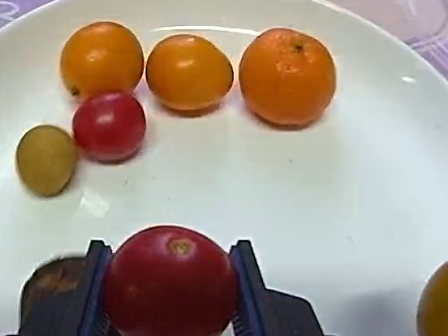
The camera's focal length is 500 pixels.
Given the small yellow-green fruit at 46,161, is the white plate at 338,217 left or right of it in the image?
Right.

Is the small yellow-green fruit at 46,161 over 6 cm across? Yes or no?
No.

For the white plate at 338,217 to reach the small red tomato at 109,126, which vertical direction in the image does it need to move?
Up.

If the robot picked up the white plate at 338,217, would it need to carry it left or right to reach the small red tomato at 109,126?
Left.

